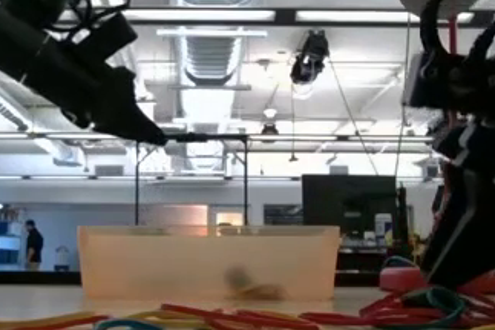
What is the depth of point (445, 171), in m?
0.33
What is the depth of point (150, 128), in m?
0.54
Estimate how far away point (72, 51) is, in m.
0.49
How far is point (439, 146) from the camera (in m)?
0.36
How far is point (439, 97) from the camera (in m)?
0.27
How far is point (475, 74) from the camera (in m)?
0.25
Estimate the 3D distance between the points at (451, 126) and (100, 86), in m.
0.28
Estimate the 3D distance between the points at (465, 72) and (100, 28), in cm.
35.1
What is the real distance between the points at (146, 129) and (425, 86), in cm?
31.6
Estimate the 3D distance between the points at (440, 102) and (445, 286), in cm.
10.8
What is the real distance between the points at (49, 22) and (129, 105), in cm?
12.1
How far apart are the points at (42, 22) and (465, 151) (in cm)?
40.4
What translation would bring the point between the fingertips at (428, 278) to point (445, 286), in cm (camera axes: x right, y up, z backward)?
0.2, -0.2, 1.9
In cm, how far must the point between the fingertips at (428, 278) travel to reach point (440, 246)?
2.4
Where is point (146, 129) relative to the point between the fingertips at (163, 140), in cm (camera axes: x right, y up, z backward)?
-1.6, 0.8, 2.5
